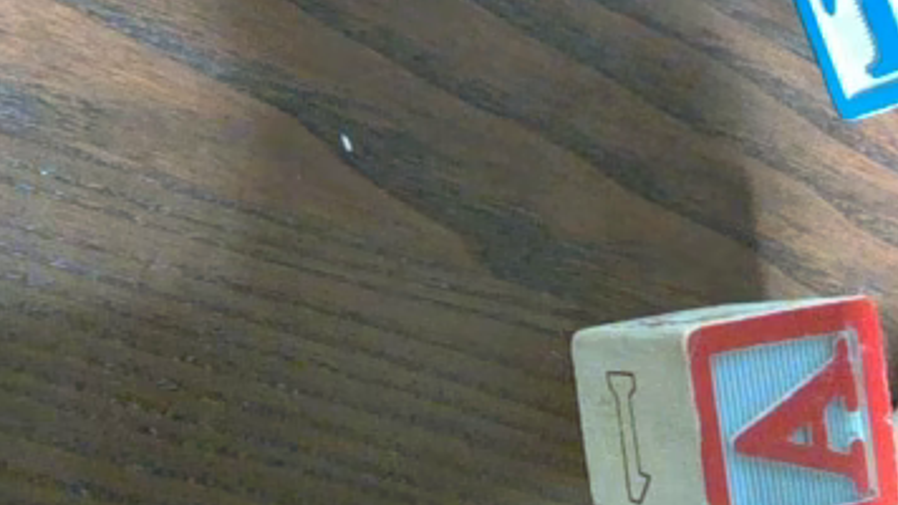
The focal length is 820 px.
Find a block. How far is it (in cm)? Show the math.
Location: (735, 392)
Opposite edges: (585, 452), (890, 412)
Span in the image = sqrt((890 - 585)^2 + (452 - 412)^2) = 308 px
Actual span ≈ 4.1 cm
Distance from the camera = focal length * actual span / span in the image = 820 * 4.1 / 308 = 10.9 cm
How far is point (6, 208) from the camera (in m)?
0.108
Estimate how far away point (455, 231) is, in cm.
12.4
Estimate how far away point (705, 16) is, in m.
0.136
